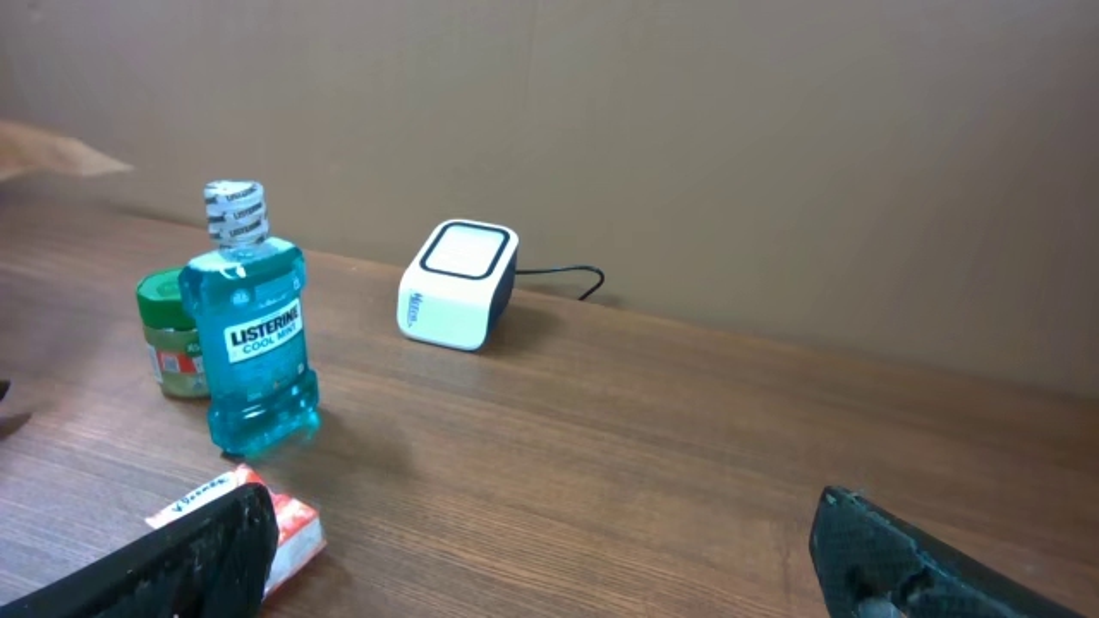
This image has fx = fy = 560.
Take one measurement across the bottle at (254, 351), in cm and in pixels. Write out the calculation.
True size ≈ 17.3 cm
Endpoints: (226, 181), (270, 445)
Size in pixels = √((270 - 226)² + (445 - 181)²) = 268 px
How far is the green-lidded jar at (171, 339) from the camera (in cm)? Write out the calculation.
True size ≈ 9.3 cm
Endpoints: (155, 274), (186, 397)
Size in pixels = √((186 - 155)² + (397 - 274)²) = 127 px
Depth = focal length × true size / size in pixels = 560 × 9.3 / 127 = 41.0 cm
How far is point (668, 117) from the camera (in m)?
0.572
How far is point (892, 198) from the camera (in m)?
0.547
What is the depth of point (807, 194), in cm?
56.6
